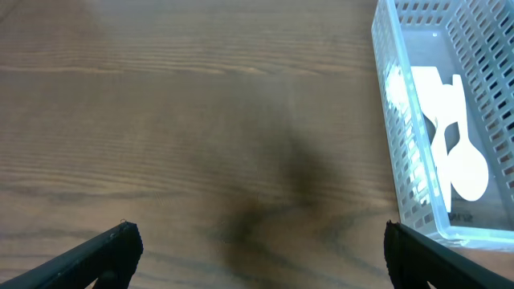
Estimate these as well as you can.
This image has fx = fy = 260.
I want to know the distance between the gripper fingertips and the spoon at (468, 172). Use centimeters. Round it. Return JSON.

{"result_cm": 28}

